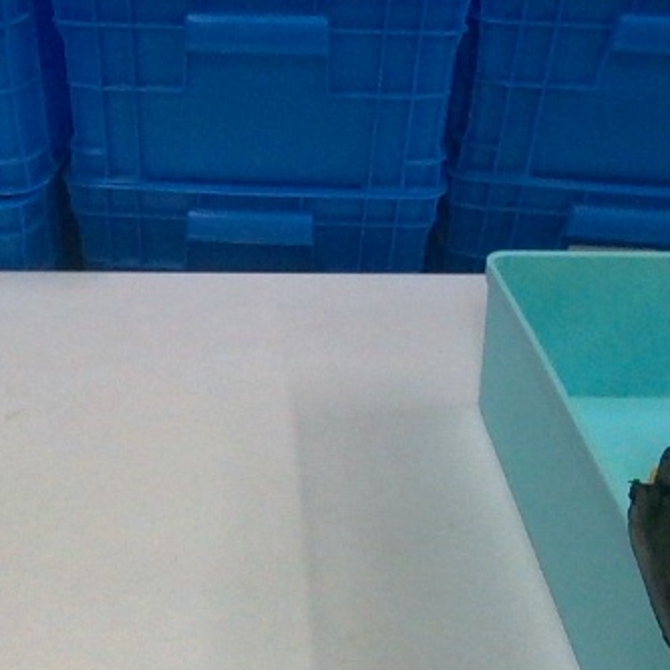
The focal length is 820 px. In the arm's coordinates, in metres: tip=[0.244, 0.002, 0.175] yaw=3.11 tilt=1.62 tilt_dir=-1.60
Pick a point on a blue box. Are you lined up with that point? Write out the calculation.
Blue box: pixel (550, 447)
Going straight down, the gripper lands: below the picture
Gap right in the picture ≈ 0.126 m
Gap up in the picture ≈ 0.208 m
Picture right, in the arm's axes = (cos(yaw), sin(yaw)) = (cos(3.11), sin(3.11)) = (-1.000, 0.032)
Picture up, in the arm's axes = (-sin(yaw), cos(yaw)) = (-0.032, -1.000)
Move = gap right × picture right + gap up × picture up = 0.126 × (-1.000, 0.032) + 0.208 × (-0.032, -1.000) = (-0.133, -0.204) m
New position = tip + move = (0.244, 0.002) + (-0.133, -0.204) = (0.111, -0.202) m
Length of the move = √((-0.133)² + (-0.204)²) = 0.244 m
Lined up (within 0.02 m)? 0.244 ≥ 0.02, so no
